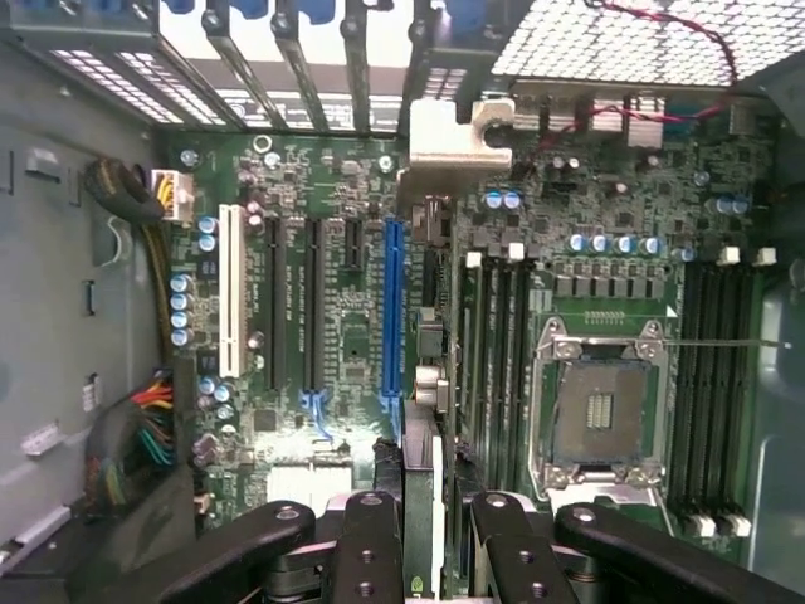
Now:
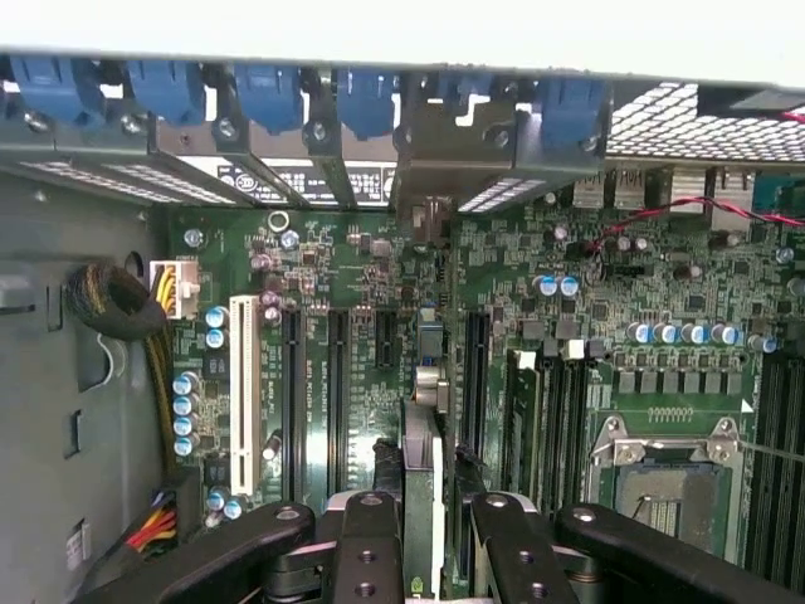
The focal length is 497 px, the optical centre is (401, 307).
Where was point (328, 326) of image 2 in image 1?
[305, 235]
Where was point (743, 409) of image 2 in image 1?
[668, 314]
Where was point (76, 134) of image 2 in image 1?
[97, 17]
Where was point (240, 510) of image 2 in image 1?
[229, 397]
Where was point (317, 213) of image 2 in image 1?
[296, 137]
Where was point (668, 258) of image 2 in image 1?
[600, 179]
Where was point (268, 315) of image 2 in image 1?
[253, 221]
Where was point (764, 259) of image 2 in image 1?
[684, 182]
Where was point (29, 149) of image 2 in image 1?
[60, 30]
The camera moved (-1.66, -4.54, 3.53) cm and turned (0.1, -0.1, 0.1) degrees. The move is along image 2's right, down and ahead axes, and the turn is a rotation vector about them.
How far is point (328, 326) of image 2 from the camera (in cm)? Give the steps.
Match in image 1: (305, 235)
Lens distortion: small
Without the rotation = (305, 235) rotated by (-0.1, 0.1, -0.1) degrees = (306, 236)
Parallax in y = 236 - 326 = -90 px
Pixels from centre = 236 - 307 = -71 px
Depth = (focal length * move down - pixels from centre * move ahead) / parallax = (497 * (-4.54) - (-71) * 3.53) / (-90) = (-2256.38 - (-250.63)) / (-90) = -2005.75 / (-90) = 22.3 cm
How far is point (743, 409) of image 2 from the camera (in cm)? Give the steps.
Match in image 1: (668, 314)
Lens distortion: small
Without the rotation = (668, 314) rotated by (-0.1, 0.1, -0.1) degrees = (669, 314)
Parallax in y = 314 - 409 = -95 px
Pixels from centre = 314 - 307 = 7 px
Depth = (focal length * move down - pixels from centre * move ahead) / parallax = (497 * (-4.54) - 7 * 3.53) / (-95) = (-2256.38 - 24.71) / (-95) = -2281.09 / (-95) = 24.0 cm
